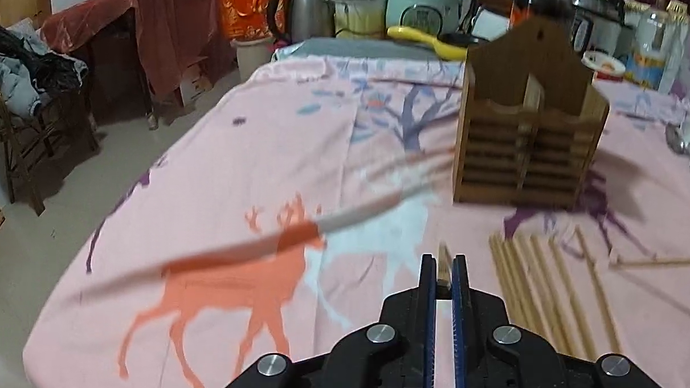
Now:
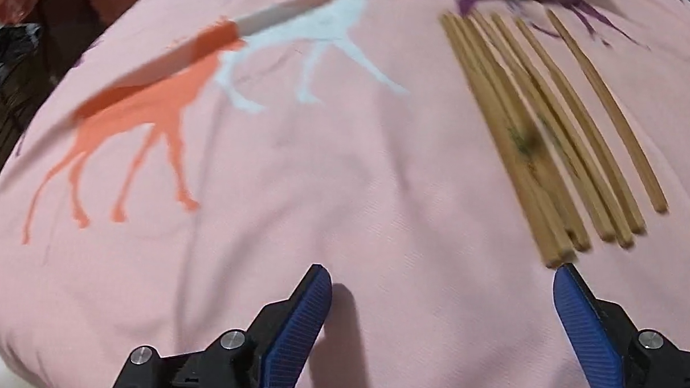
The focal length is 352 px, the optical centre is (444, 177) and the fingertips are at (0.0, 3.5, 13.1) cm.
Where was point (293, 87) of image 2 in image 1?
[376, 308]
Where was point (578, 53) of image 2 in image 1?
[595, 279]
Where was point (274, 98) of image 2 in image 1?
[361, 316]
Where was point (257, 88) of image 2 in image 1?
[346, 302]
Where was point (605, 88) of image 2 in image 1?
[610, 317]
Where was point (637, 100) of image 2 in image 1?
[633, 321]
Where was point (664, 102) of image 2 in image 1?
[655, 319]
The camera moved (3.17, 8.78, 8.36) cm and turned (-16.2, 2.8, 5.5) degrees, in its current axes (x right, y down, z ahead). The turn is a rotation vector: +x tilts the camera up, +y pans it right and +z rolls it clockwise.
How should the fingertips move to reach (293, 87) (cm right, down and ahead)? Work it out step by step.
In image 1: (376, 308)
Lens distortion: too large to triangulate
Depth by eye ~ 19.4 cm
Right of the camera ~ -9.1 cm
Down from the camera ~ -5.5 cm
From the fingertips = (right, down, depth) - fingertips = (-9.1, -5.5, 19.4) - (0.0, 3.5, 13.1) = (-9.1, -9.0, 6.3) cm
Would the fingertips close on that exact spot? no
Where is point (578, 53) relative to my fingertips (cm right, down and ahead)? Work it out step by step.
In image 1: (595, 279)
Lens distortion: too large to triangulate
Depth by eye ~ 24.1 cm
Right of the camera ~ 10.2 cm
Down from the camera ~ -9.4 cm
From the fingertips = (right, down, depth) - fingertips = (10.2, -9.4, 24.1) - (0.0, 3.5, 13.1) = (10.2, -12.9, 11.0) cm
Would the fingertips close on that exact spot? no
